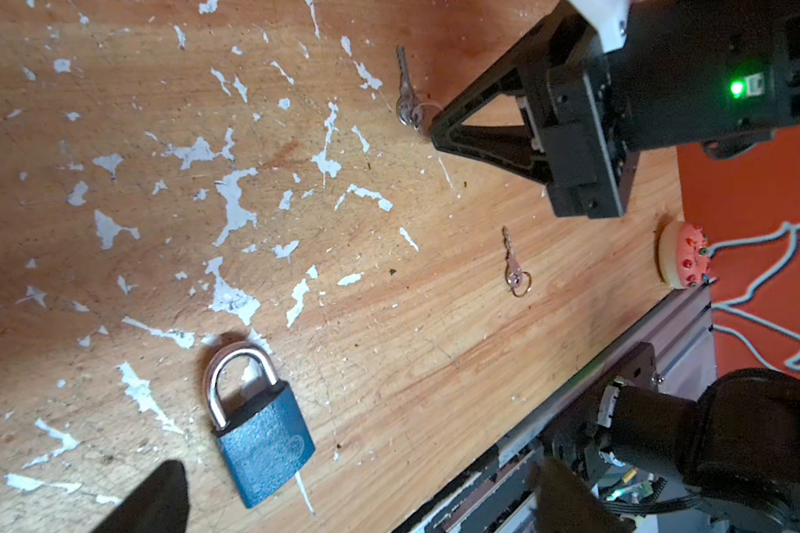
Q1. Length of the blue padlock?
A1. 6.3 cm

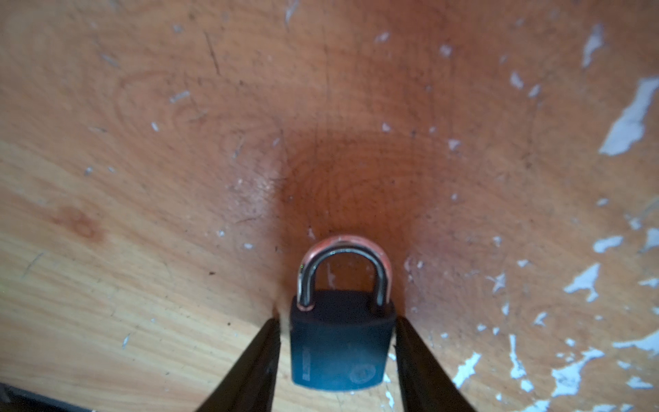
Q2. Length of the padlock?
A2. 5.8 cm

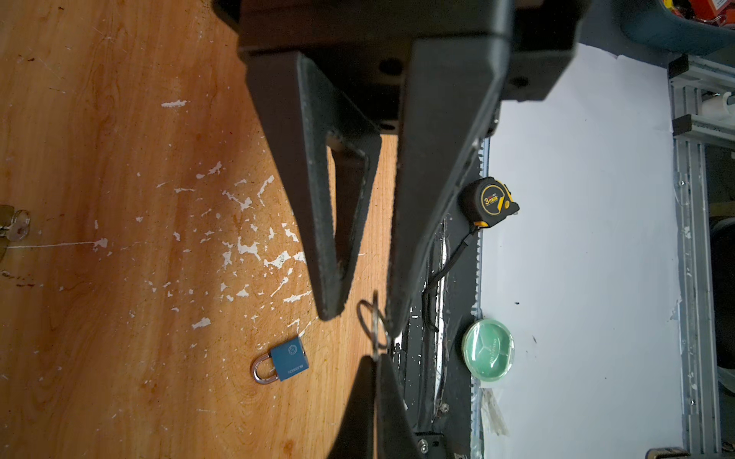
Q3. Length of the dark blue steel-shackled padlock?
A3. 6.8 cm

